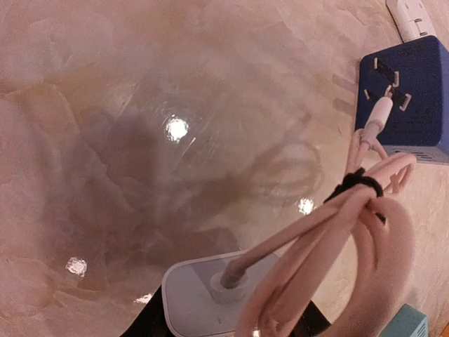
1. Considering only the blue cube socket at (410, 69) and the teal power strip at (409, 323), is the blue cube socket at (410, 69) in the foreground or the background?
the foreground
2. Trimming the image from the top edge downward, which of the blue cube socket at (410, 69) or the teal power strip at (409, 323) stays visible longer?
the teal power strip
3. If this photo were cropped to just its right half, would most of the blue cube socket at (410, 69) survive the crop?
yes
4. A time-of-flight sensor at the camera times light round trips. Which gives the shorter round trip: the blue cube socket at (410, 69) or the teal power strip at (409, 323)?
the blue cube socket
